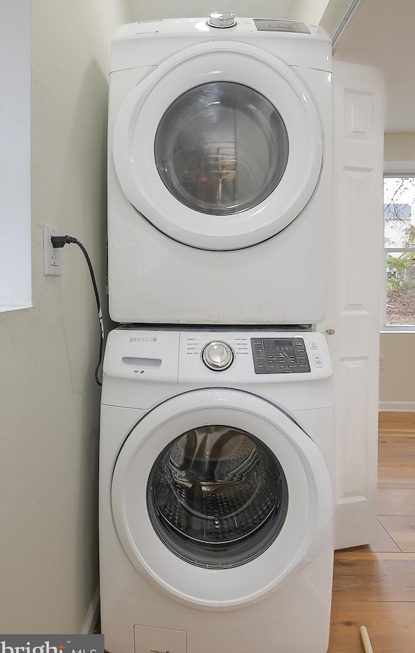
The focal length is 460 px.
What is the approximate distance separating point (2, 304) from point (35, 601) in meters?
0.60

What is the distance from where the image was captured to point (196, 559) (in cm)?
120

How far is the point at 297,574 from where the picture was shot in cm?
117

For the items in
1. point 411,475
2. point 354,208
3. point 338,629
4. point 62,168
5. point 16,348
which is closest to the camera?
point 16,348

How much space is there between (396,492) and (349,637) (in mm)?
1103

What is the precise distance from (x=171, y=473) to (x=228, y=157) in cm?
92

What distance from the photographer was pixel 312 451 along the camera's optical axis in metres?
1.13

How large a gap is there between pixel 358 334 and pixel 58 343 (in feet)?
3.84

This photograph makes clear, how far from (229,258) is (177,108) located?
44cm

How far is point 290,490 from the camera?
3.78 feet

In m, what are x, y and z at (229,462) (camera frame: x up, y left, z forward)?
(-0.40, -0.06, 1.36)

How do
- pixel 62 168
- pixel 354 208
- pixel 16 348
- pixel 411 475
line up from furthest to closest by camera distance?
1. pixel 411 475
2. pixel 354 208
3. pixel 62 168
4. pixel 16 348

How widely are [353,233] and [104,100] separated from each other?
99 centimetres

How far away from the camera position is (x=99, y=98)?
1.45 m

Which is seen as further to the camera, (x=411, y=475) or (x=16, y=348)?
(x=411, y=475)

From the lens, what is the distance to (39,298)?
979mm

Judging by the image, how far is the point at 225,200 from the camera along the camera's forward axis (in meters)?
1.29

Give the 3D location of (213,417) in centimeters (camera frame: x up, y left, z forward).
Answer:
(-22, -2, 114)

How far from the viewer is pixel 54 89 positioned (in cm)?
106

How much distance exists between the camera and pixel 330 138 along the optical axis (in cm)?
124

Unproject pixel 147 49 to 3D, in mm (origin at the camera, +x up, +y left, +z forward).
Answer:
(742, 162, 1246)

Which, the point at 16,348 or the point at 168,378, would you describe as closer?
the point at 16,348
